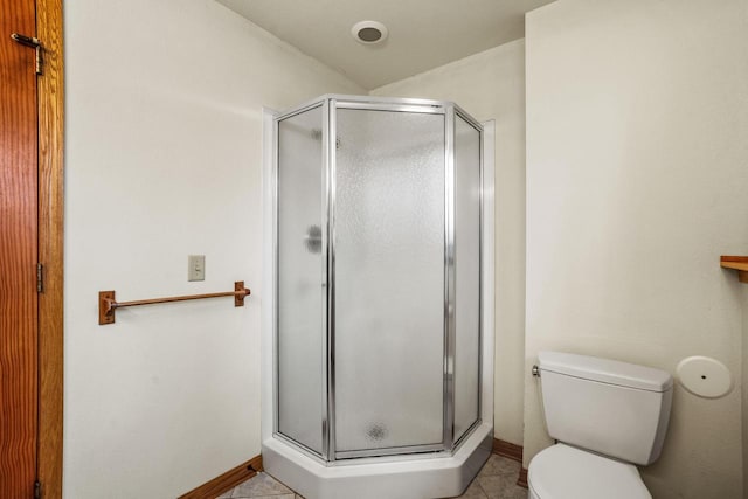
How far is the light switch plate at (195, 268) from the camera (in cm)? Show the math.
Edges: (196, 254), (196, 281)
Actual span ≈ 12.5 cm
Span in pixels = 281 − 254 = 27 px
Focal length ≈ 360 px
Depth = focal length × actual span ÷ span in pixels = 360 × 12.5 ÷ 27 = 166.7 cm
